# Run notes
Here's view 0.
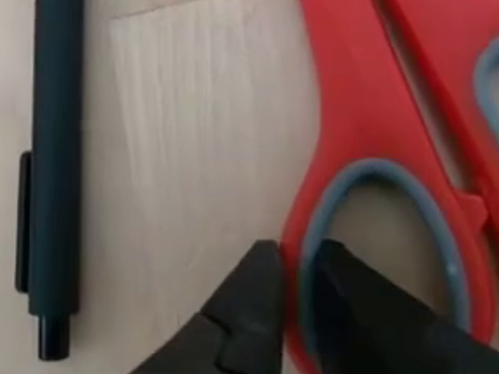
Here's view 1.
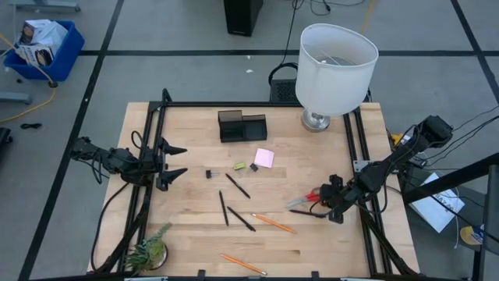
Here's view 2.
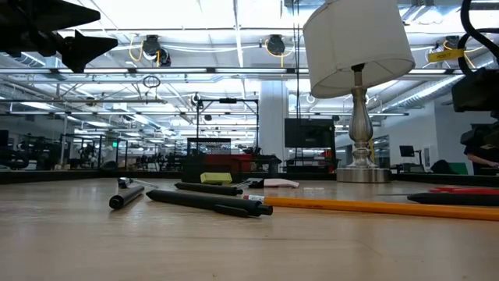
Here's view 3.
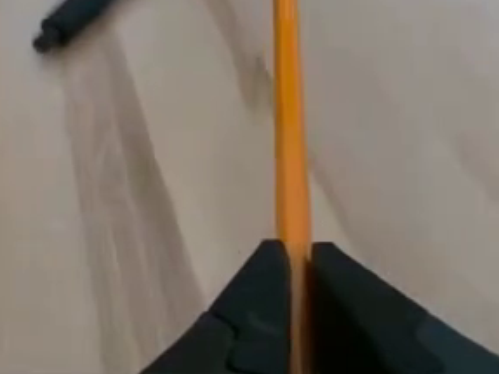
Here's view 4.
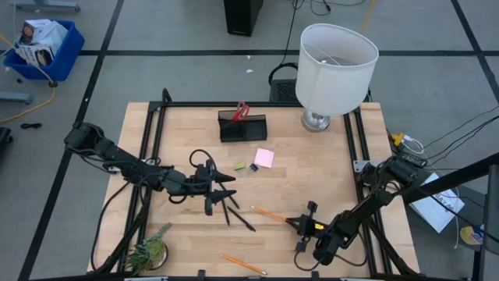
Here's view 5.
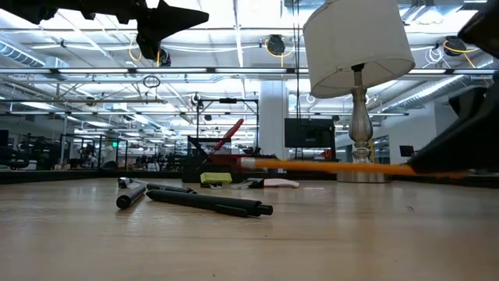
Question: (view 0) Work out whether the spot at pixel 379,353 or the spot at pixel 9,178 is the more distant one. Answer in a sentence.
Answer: The spot at pixel 9,178 is further away.

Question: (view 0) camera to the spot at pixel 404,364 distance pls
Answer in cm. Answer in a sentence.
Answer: Its depth is about 6.2 centimetres.

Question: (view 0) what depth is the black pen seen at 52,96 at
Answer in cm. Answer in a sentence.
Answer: That's 8.7 centimetres.

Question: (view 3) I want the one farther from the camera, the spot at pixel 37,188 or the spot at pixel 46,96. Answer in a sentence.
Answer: It would be the spot at pixel 46,96.

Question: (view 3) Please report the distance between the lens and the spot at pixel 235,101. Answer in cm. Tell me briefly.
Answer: Roughly 18.9 centimetres.

